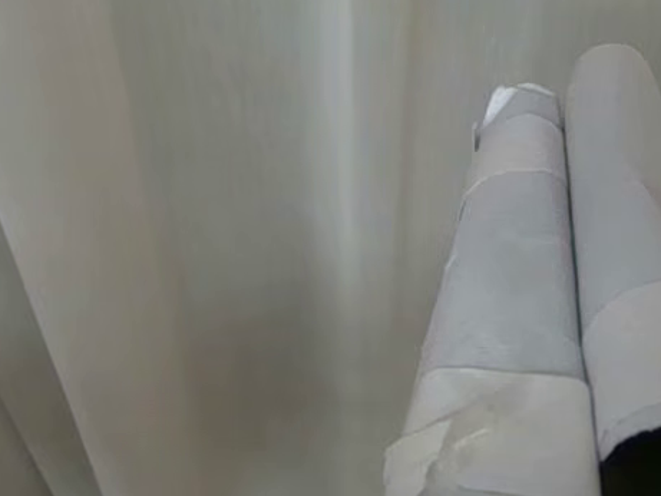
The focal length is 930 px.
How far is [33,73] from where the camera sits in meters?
0.291

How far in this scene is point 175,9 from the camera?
0.278m

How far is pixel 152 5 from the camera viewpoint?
278 millimetres

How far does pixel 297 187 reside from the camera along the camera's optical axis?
0.332m

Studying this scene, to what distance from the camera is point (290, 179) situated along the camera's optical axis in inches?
12.92

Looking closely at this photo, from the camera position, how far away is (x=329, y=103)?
301mm

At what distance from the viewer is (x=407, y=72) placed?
292 millimetres

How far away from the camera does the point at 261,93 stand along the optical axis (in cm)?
29.7

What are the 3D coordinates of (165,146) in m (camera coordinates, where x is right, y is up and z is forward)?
(-0.053, 0.034, 0.320)

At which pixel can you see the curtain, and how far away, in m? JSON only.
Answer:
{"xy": [139, 79], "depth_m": 0.299}
